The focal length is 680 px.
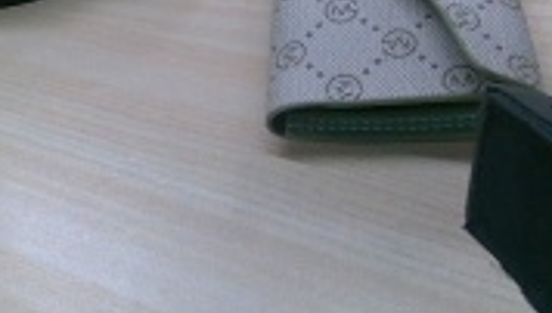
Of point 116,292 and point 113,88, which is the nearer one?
point 116,292

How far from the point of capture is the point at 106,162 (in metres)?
0.189

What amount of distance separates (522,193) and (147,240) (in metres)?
0.106

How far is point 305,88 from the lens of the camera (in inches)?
6.81

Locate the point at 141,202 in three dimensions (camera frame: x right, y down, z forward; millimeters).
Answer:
(-37, 13, 181)

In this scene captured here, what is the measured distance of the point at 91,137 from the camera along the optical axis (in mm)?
194

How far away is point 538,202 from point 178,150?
11.5 cm

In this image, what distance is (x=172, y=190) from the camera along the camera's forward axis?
18.2 centimetres

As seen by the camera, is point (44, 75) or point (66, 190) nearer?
point (66, 190)

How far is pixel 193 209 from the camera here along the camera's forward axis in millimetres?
179

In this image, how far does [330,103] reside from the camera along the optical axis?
171 mm

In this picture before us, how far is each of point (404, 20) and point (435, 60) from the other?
0.56 inches

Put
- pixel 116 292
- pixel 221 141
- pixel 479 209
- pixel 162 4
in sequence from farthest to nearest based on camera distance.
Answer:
pixel 162 4, pixel 221 141, pixel 116 292, pixel 479 209

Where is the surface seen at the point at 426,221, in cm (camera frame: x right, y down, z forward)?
(3.5, 1.5, 17.2)

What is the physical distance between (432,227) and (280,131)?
1.70 inches

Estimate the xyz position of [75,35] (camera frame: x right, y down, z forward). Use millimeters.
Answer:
(-67, -40, 216)

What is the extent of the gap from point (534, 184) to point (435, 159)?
0.300 feet

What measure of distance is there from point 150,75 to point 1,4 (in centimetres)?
6.9

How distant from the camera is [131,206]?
0.181 meters

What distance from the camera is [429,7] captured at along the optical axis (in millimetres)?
177

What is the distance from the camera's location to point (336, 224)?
17.4 centimetres

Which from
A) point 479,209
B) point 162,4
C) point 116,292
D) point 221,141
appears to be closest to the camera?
point 479,209
